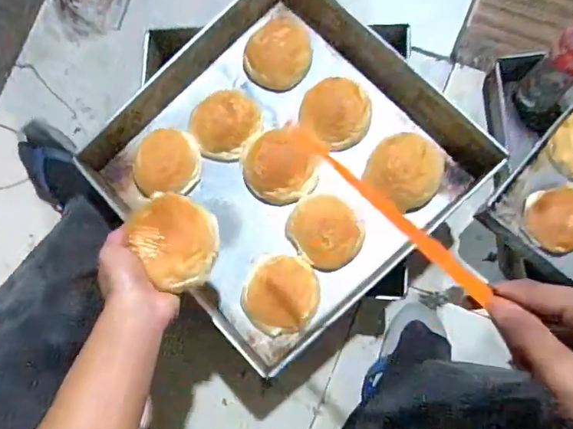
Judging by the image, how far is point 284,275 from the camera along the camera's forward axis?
2.072ft

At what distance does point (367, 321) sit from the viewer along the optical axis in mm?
785

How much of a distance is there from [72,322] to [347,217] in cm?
36.2

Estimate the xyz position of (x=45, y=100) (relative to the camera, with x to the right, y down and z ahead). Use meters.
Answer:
(-0.480, -0.226, 0.892)

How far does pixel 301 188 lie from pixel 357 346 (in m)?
0.304

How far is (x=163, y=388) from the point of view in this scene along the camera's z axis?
2.614ft

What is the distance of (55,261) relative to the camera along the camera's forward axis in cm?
56.1

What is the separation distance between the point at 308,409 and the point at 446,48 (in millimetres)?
688

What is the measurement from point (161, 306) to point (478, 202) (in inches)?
23.12

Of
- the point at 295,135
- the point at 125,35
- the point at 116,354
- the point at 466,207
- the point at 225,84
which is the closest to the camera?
the point at 116,354

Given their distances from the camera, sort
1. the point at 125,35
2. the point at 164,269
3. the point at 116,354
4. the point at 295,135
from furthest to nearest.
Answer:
the point at 125,35 > the point at 295,135 > the point at 164,269 > the point at 116,354

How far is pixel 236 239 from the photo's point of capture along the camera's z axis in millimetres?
710

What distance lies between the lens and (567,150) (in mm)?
731

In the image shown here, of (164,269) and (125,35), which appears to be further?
(125,35)

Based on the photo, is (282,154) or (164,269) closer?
(164,269)

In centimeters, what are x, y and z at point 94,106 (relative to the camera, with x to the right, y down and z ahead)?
(-38.1, -21.2, 89.6)

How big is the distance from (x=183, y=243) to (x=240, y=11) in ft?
1.326

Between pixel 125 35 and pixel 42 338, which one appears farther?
pixel 125 35

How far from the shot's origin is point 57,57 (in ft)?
2.993

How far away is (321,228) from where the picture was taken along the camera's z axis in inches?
24.95

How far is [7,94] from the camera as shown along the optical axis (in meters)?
0.914

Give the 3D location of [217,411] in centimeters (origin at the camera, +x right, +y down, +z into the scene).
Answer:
(-12.0, 34.3, 76.7)

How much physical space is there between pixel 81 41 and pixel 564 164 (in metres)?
0.889
